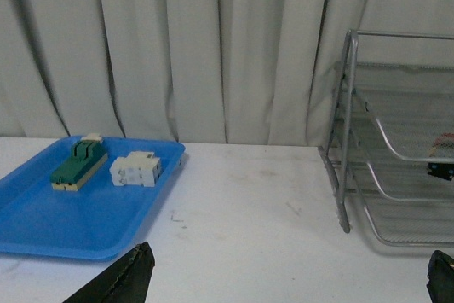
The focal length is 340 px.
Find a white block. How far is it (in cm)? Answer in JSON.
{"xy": [136, 170], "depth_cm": 56.3}
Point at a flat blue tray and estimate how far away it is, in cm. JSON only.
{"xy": [33, 223], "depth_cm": 50.0}
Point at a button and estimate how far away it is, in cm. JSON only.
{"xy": [442, 158], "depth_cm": 37.6}
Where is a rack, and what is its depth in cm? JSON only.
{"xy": [347, 129], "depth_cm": 49.8}
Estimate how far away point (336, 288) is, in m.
0.41
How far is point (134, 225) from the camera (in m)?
0.46
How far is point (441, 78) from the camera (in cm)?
64.2
